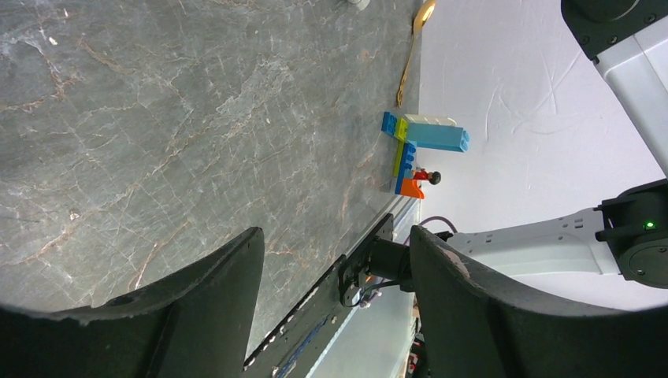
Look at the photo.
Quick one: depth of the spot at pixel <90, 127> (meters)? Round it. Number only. 0.19
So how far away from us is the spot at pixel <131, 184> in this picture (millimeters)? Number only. 211
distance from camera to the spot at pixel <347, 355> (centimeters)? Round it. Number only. 58
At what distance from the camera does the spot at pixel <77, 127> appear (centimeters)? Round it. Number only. 18
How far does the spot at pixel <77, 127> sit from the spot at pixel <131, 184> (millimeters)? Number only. 44
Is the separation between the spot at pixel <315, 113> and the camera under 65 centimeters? Yep
